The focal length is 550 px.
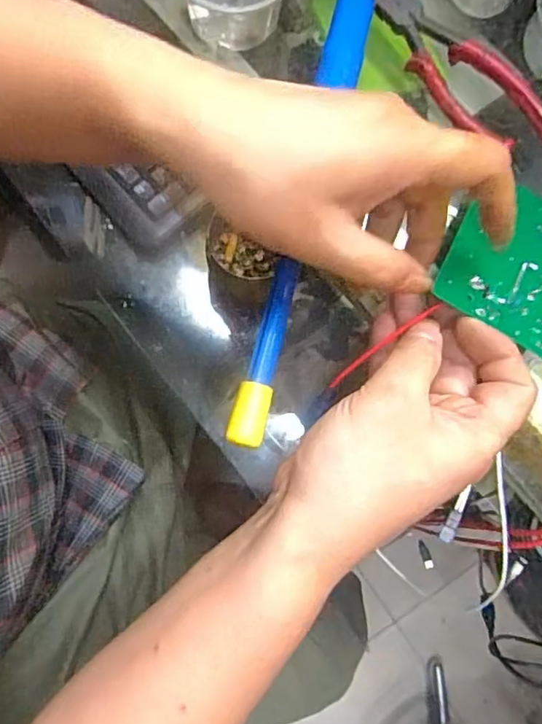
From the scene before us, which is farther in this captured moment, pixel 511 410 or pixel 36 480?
pixel 36 480

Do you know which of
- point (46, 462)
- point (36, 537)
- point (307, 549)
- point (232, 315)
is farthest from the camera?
point (232, 315)

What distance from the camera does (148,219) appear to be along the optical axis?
0.464 metres

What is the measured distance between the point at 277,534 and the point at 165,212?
310mm

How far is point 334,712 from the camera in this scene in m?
1.044

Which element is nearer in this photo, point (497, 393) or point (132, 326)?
point (497, 393)

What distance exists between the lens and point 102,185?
469 millimetres

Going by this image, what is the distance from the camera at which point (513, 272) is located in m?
0.314

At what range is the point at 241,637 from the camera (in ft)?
0.794

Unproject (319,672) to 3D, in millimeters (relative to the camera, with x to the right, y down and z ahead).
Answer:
(43, 292, 503)

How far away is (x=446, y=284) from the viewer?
297 millimetres

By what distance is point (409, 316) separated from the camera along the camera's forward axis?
0.312 metres

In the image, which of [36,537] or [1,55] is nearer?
[1,55]

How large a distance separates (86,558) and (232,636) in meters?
0.247

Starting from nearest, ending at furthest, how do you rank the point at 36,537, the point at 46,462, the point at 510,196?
the point at 510,196, the point at 36,537, the point at 46,462

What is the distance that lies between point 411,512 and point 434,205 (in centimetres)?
15.5

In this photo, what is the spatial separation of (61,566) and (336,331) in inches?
11.93

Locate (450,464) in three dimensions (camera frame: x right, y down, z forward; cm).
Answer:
(7.8, 4.6, 25.0)

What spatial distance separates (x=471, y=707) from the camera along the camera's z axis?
1093 millimetres

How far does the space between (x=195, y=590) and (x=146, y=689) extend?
50 millimetres

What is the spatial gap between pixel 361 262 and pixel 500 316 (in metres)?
0.086

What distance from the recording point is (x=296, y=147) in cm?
23.3

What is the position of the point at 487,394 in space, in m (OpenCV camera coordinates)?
(0.102, 0.017, 0.277)
